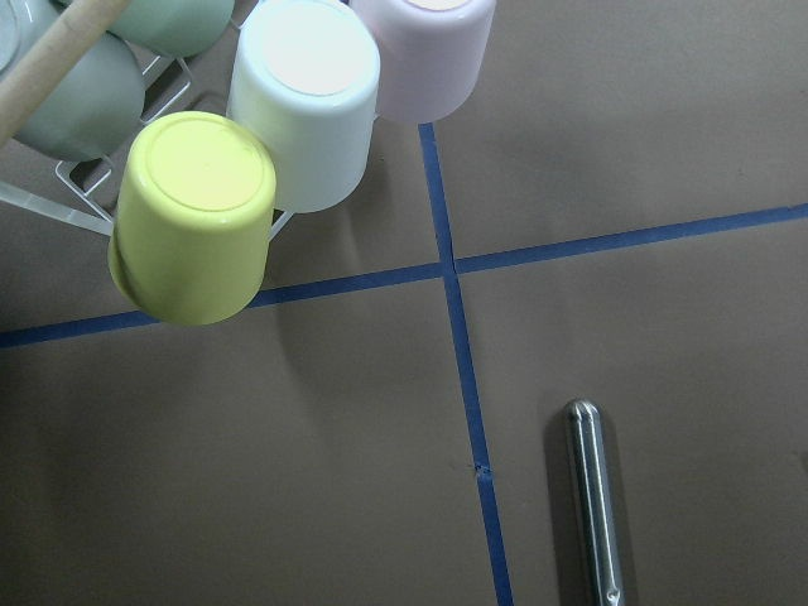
The maximum extent of the cup @ <190, 243> is roughly 0.098m.
From where the picture was taken, the cup @ <190, 243> is about 0.233m away.
